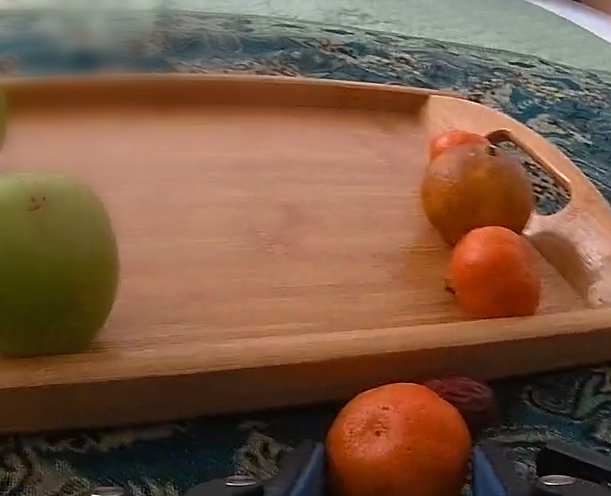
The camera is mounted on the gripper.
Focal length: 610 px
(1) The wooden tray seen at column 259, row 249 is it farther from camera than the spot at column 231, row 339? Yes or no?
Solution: Yes.
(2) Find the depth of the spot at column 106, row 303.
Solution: 17.6 cm.
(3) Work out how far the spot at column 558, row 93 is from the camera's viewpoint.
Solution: 59.3 cm.
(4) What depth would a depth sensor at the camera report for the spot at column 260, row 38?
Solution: 54.2 cm.
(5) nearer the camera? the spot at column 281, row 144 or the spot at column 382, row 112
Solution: The spot at column 281, row 144.
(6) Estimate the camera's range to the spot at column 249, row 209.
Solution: 27.9 cm.
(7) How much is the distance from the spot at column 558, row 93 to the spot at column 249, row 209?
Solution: 45.0 cm.
